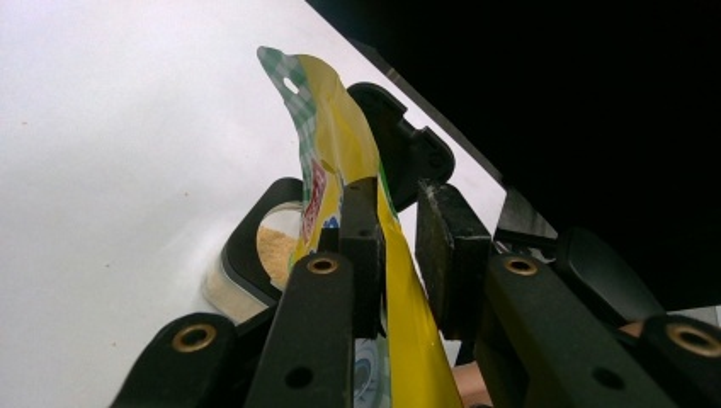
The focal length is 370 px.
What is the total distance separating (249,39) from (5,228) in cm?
25.4

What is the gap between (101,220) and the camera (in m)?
0.24

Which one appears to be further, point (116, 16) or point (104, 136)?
point (116, 16)

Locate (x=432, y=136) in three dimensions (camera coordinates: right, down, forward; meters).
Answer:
(0.037, -0.035, 0.190)

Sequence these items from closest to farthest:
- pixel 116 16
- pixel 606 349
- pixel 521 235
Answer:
pixel 606 349 < pixel 116 16 < pixel 521 235

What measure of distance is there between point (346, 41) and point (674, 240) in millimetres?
1235

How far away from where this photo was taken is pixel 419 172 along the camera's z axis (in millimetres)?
204

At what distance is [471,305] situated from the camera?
8.2cm

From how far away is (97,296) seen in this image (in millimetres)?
222

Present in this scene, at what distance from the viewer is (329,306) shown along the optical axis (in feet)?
0.21

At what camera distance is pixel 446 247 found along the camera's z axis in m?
0.08

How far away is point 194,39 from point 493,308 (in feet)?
1.18

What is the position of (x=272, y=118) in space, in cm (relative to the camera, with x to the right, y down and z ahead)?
(-8.2, -8.0, 34.4)

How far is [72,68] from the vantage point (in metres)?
0.27

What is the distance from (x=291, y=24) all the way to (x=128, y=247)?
293 millimetres

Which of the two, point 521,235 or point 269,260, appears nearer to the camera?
point 269,260

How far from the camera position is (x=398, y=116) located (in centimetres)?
19.0

